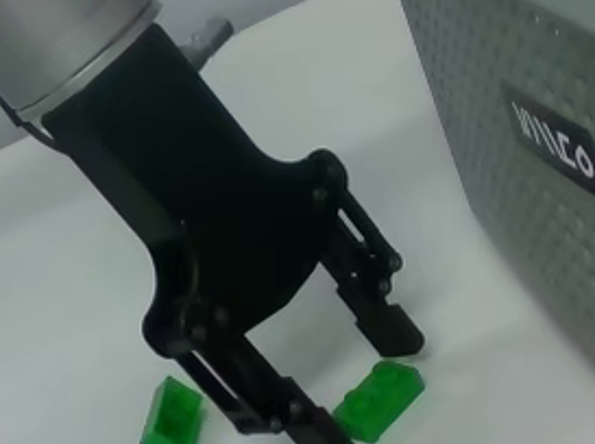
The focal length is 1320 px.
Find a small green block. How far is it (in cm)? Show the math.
Location: (391, 390)
Edges: (348, 431), (411, 368)
Apparent span = sqrt((411 - 348)**2 + (431 - 368)**2) = 89 px
Actual span ~ 3.2 cm
Distance from the camera = focal length * actual span / apparent span = 1320 * 3.2 / 89 = 47.5 cm
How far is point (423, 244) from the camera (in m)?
0.537
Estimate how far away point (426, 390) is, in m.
0.462
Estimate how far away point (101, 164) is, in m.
0.387
